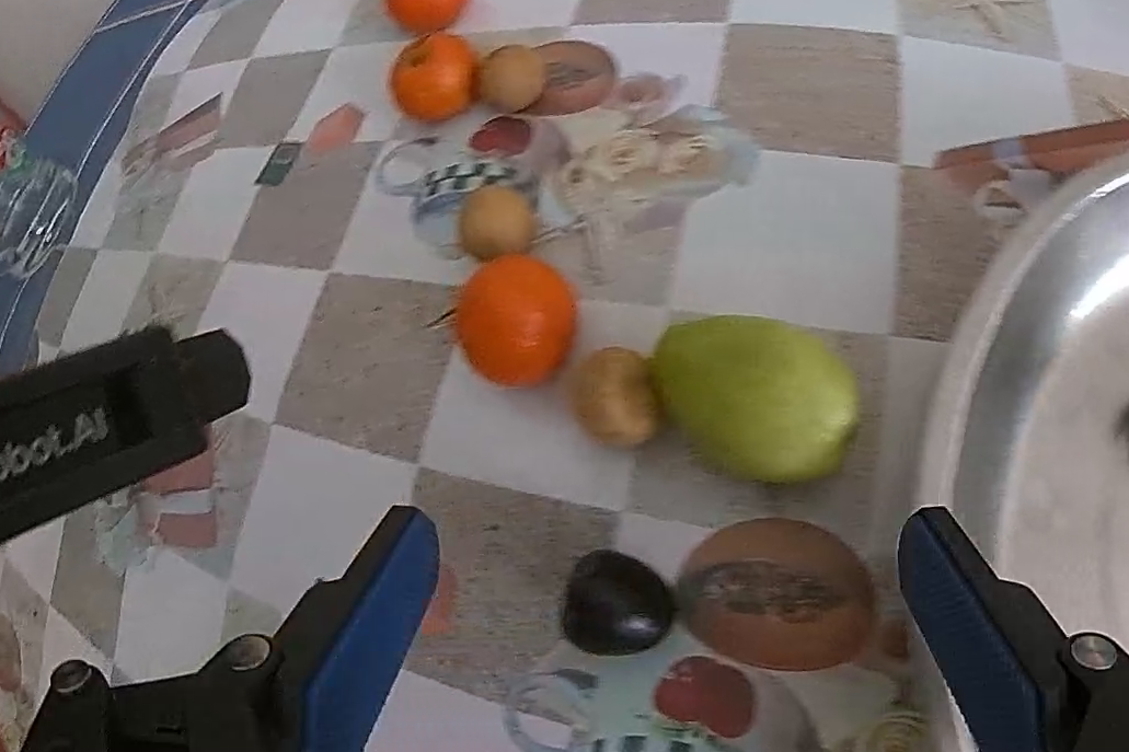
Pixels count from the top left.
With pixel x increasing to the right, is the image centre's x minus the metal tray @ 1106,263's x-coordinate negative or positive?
negative

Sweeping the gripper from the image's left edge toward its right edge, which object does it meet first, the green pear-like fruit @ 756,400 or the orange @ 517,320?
the orange

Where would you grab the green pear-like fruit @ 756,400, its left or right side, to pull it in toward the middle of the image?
left

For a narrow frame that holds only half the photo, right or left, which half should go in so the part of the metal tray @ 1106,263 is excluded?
left

